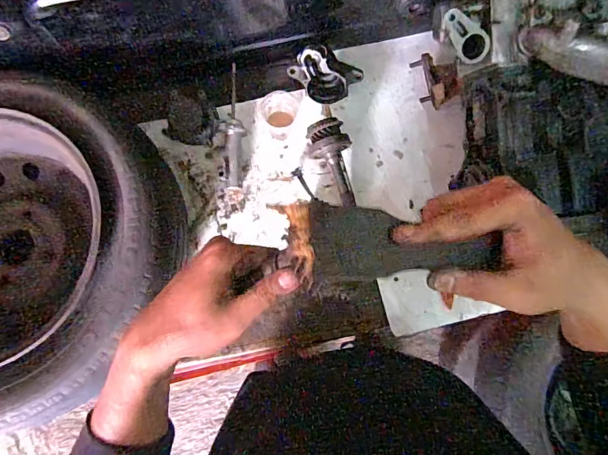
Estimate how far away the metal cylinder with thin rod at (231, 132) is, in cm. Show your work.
Edges: (231, 64), (239, 201)
Actual span ≈ 25.4 cm
Span in pixels = √((239 - 231)² + (201 - 64)²) = 137 px
Focal length ≈ 430 px
Depth = focal length × actual span / span in pixels = 430 × 25.4 / 137 = 79.7 cm
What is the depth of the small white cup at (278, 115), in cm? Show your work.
Edges: (278, 90), (278, 139)
Actual span ≈ 9.3 cm
Span in pixels = 139 - 90 = 49 px
Depth = focal length × actual span / span in pixels = 430 × 9.3 / 49 = 81.6 cm
